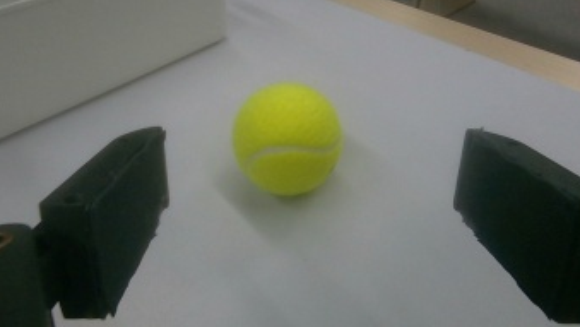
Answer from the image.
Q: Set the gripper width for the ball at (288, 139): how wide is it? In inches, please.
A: 2.5
